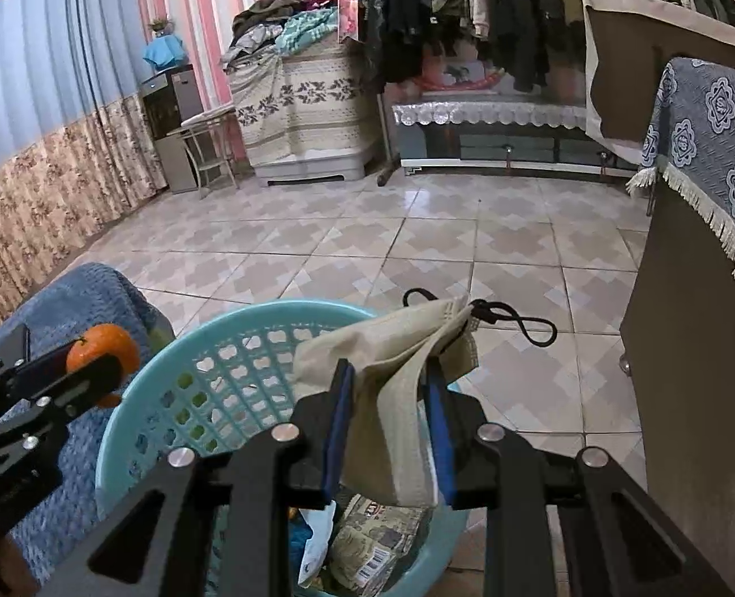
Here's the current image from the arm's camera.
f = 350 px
- Is it the surface at (x=448, y=204) or the surface at (x=424, y=69) that's farther from the camera?
- the surface at (x=424, y=69)
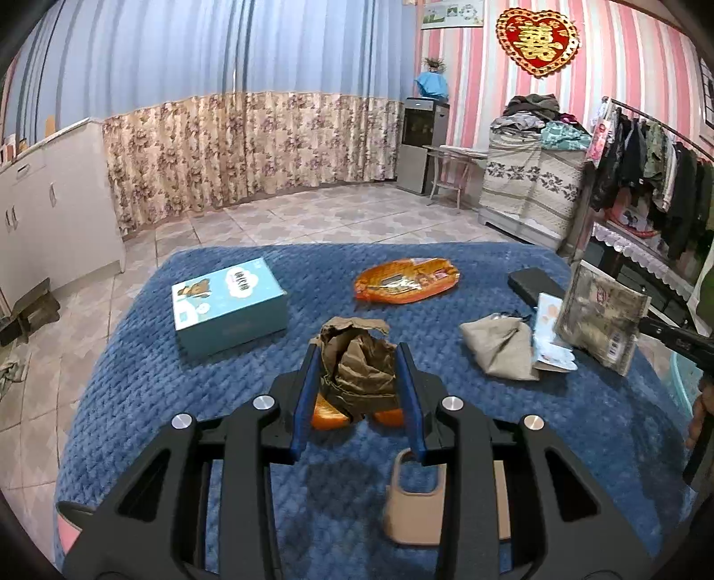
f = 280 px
- Is it the surface at (x=260, y=379) or the surface at (x=287, y=234) that's farther from the camera?
- the surface at (x=287, y=234)
